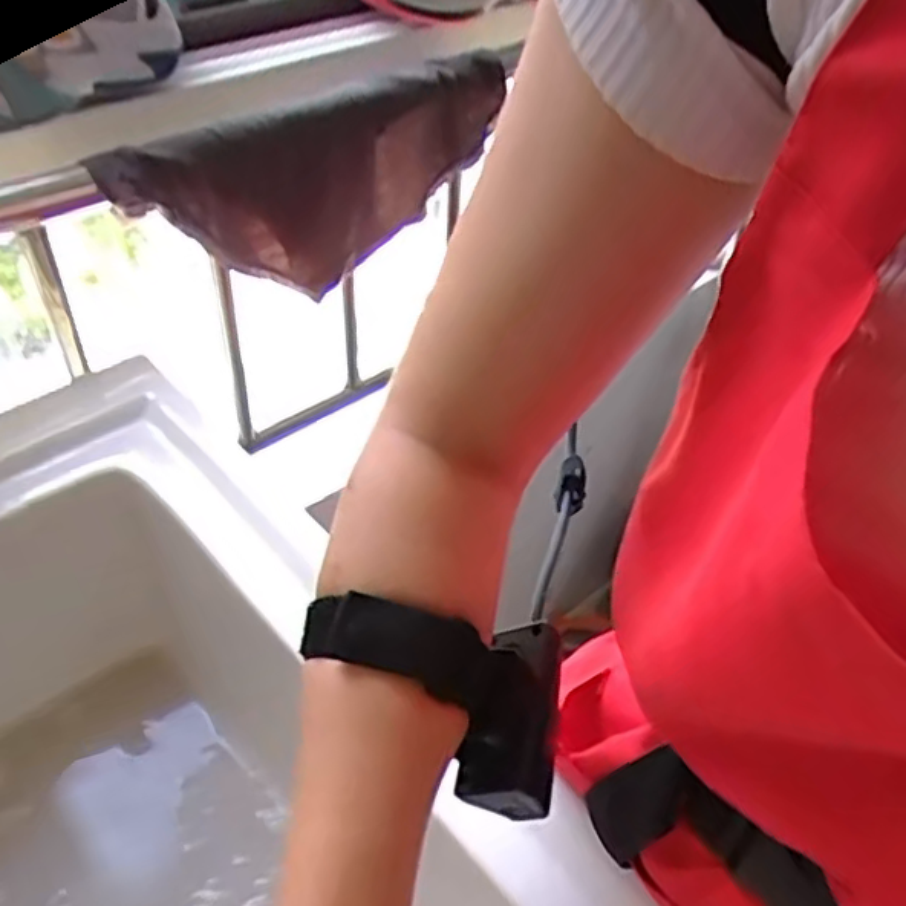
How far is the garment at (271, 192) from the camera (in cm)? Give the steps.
Edge pixels: (95, 187), (505, 79)
Real size ≈ 35.6 cm
Apparent size = sqrt((505 - 95)^2 + (187 - 79)^2) = 424 px
Focal length ≈ 870 px
Distance from the camera = focal length * real size / apparent size = 870 * 35.6 / 424 = 73.0 cm
